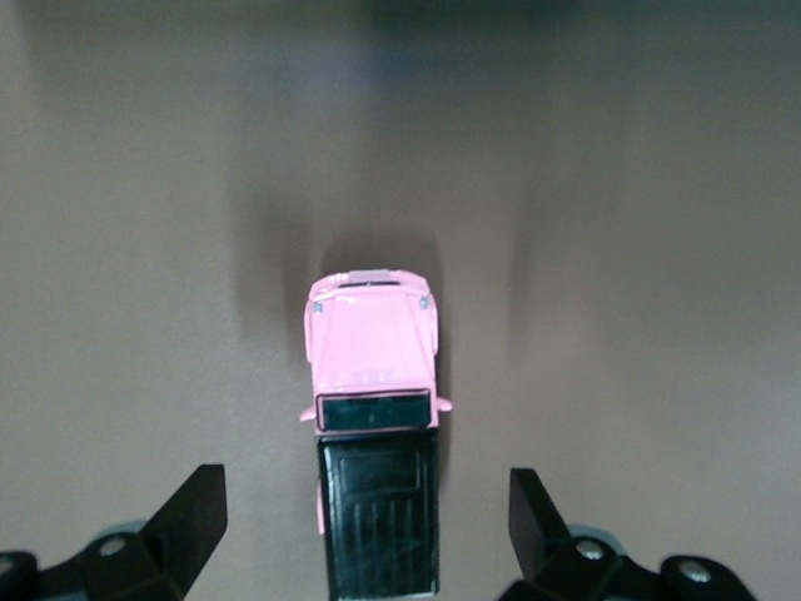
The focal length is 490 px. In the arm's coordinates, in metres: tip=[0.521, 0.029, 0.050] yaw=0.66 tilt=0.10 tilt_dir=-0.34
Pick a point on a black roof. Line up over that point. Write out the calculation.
Black roof: at (378, 518)
Going straight down, the gripper lands at: (371, 478)
Offset right in the image ≈ 0.002 m
Offset up in the image ≈ -0.014 m
Image right, in the arm's axes = (cos(yaw), sin(yaw)) = (cos(0.66), sin(0.66)) = (0.790, 0.613)
Image up, in the arm's axes = (-sin(yaw), cos(yaw)) = (-0.613, 0.790)
Move = offset right · image right + offset up · image up = 0.002 · (0.790, 0.613) + (-0.014) · (-0.613, 0.790) = (0.010, -0.010) m
Target = tip + move = (0.521, 0.029) + (0.010, -0.010) = (0.531, 0.019) m
Length of the move = √(0.010² + (-0.010)²) = 0.014 m
Lined up to begin with (within 0.02 m)? 0.014 < 0.02, so yes
